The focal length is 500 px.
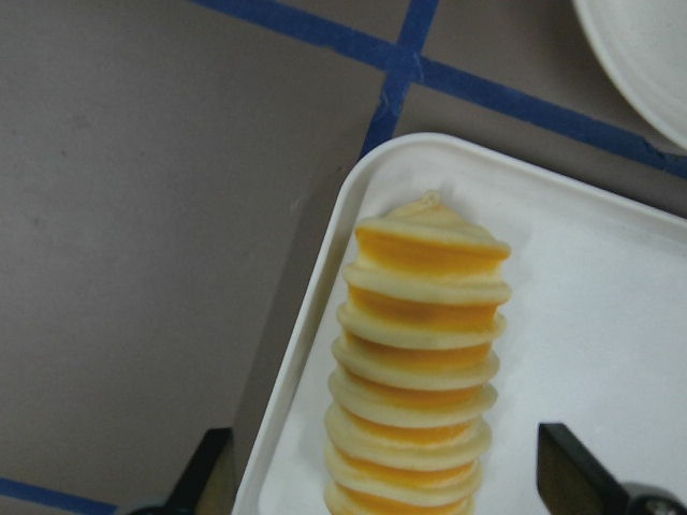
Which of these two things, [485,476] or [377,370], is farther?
[485,476]

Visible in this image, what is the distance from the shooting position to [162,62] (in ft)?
0.611

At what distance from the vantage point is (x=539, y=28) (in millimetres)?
187

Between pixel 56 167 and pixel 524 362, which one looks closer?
pixel 56 167

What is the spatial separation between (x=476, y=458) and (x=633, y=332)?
0.312ft

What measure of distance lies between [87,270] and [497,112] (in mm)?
179

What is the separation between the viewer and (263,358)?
0.730 feet

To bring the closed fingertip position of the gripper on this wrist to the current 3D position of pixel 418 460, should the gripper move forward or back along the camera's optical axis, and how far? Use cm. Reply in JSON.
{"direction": "forward", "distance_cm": 2.5}

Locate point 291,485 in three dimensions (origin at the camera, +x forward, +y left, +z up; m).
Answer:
(0.240, 0.026, -0.110)

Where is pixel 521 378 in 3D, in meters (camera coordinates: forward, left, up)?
(0.229, -0.080, -0.055)

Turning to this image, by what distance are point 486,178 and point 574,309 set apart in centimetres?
7.3

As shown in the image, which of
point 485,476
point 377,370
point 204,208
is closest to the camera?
point 377,370

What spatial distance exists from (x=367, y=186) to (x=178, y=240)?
8.1cm

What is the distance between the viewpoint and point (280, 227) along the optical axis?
20.6cm

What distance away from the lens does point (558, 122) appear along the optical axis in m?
0.198

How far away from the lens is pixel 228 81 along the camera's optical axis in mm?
189

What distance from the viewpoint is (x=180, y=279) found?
0.210 m

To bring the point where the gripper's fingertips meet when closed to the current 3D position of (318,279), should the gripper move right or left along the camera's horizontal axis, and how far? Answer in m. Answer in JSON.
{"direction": "left", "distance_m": 0.023}

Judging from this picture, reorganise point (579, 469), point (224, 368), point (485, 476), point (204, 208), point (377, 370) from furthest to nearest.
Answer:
point (485, 476)
point (224, 368)
point (204, 208)
point (377, 370)
point (579, 469)

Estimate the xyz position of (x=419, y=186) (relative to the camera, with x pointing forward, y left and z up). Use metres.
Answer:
(0.200, -0.029, 0.029)

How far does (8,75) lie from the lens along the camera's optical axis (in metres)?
0.185

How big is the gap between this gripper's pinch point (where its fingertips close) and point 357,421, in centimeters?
3.3

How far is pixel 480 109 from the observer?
0.195 meters

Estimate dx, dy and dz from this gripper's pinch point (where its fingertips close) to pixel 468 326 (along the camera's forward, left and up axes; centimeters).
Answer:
(1.6, -3.2, 3.3)

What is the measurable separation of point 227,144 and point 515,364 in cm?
15.8

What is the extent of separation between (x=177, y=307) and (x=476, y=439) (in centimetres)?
13.4
